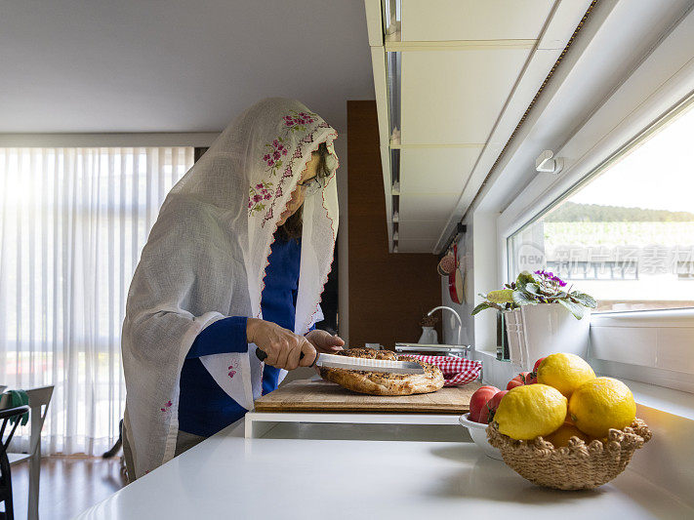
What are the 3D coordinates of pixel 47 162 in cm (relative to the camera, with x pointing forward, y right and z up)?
(491, -240, 78)

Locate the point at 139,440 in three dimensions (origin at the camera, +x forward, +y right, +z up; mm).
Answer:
(1347, -457, -397)

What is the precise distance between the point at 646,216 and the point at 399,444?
0.57 m

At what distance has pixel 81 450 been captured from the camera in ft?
15.3

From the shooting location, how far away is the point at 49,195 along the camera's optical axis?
4.90 meters

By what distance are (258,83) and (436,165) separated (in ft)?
8.34

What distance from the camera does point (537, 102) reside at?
1122mm

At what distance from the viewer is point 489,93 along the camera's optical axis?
3.29ft

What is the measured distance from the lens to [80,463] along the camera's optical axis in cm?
443

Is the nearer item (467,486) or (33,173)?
(467,486)

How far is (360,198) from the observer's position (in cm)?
387

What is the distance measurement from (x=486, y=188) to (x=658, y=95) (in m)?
1.03

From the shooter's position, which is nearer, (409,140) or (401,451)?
(401,451)

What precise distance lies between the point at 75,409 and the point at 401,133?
169 inches

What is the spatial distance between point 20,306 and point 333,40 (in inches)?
130

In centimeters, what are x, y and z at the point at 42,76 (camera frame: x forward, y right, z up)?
(364, -181, 109)

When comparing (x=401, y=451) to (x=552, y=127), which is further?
(x=552, y=127)

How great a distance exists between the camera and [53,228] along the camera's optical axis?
4858mm

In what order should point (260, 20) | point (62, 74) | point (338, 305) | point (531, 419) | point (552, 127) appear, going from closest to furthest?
point (531, 419)
point (552, 127)
point (260, 20)
point (62, 74)
point (338, 305)

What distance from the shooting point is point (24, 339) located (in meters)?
4.81

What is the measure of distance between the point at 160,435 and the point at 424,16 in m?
1.01

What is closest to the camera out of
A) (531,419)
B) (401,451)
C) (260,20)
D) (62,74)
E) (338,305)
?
(531,419)

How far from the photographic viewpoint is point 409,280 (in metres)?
3.90
